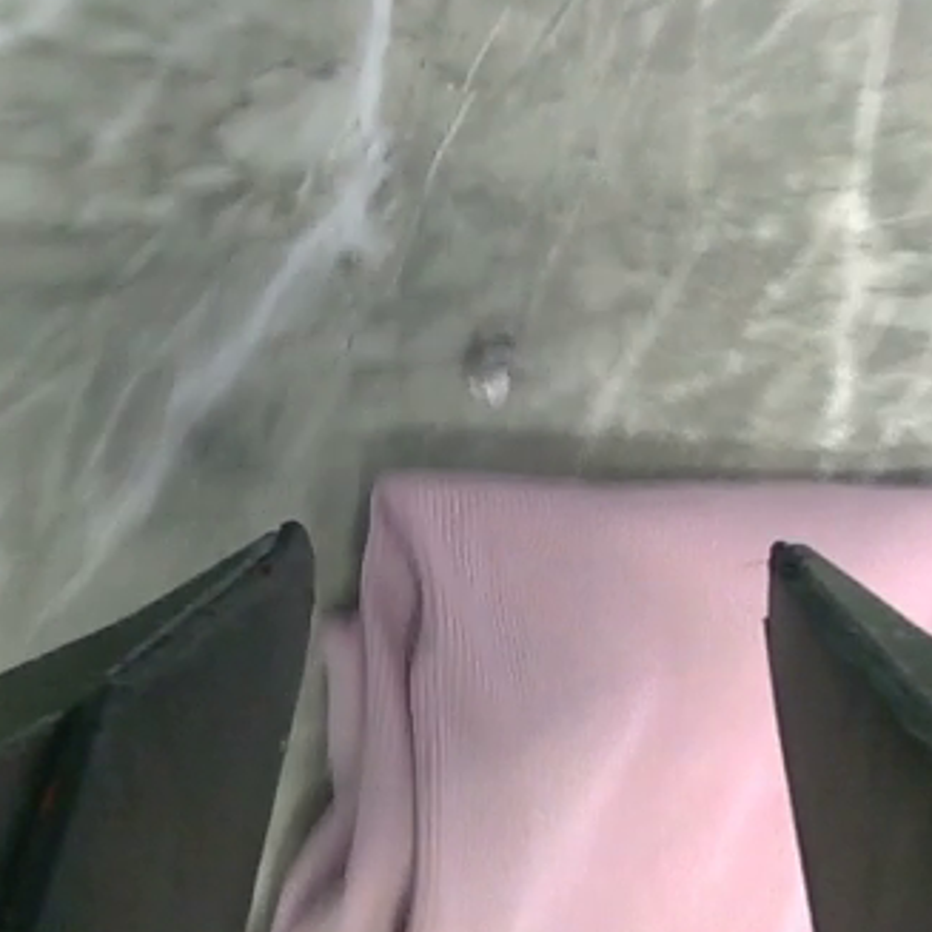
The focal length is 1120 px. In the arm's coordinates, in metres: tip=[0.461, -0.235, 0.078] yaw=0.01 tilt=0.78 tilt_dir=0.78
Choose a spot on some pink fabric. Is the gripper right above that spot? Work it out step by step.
Pink fabric: pixel (542, 904)
Spot straight below the gripper: (363, 436)
Offset right in the picture ≈ 0.023 m
Offset up in the picture ≈ -0.099 m
Picture right, in the arm's axes = (cos(yaw), sin(yaw)) = (cos(0.01), sin(0.01)) = (1.000, 0.010)
Picture up, in the arm's axes = (-sin(yaw), cos(yaw)) = (-0.010, 1.000)
Move = offset right × picture right + offset up × picture up = 0.023 × (1.000, 0.010) + (-0.099) × (-0.010, 1.000) = (0.024, -0.099) m
Goal = tip + move = (0.461, -0.235) + (0.024, -0.099) = (0.485, -0.334) m
Distance to move = √(0.024² + (-0.099)²) = 0.102 m
Lined up (within 0.02 m)? 0.102 ≥ 0.02, so no
